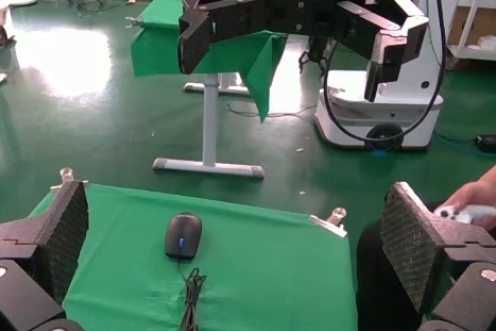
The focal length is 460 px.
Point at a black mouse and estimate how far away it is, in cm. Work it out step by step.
Position in the image: (185, 225)
Endpoints: (178, 260), (187, 213)
Apparent span = √((187 - 178)² + (260 - 213)²) = 48 px
Physical span ≈ 8.9 cm
Distance = focal length · physical span / apparent span = 460 · 8.9 / 48 = 85.3 cm
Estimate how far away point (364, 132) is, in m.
2.594
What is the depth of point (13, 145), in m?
2.734
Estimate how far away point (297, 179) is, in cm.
244.4
